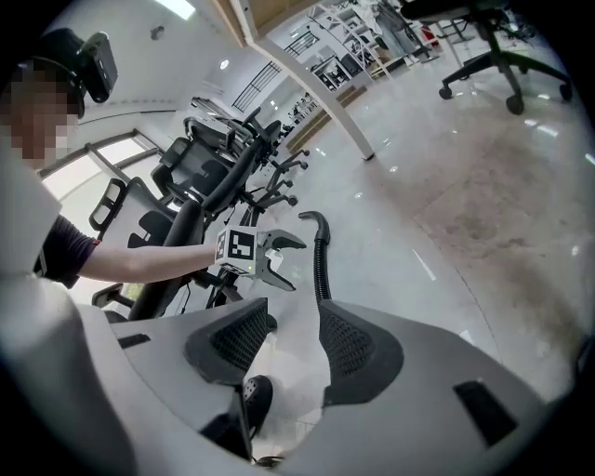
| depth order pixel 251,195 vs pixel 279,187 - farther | pixel 279,187 |
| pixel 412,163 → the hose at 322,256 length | 17.4 inches |
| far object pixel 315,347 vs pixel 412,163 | pixel 412,163 |
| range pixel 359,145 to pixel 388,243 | 17.8 inches |
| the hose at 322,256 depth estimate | 17.5 inches |
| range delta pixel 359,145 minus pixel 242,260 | 10.8 inches |
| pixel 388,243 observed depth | 12.4 inches |
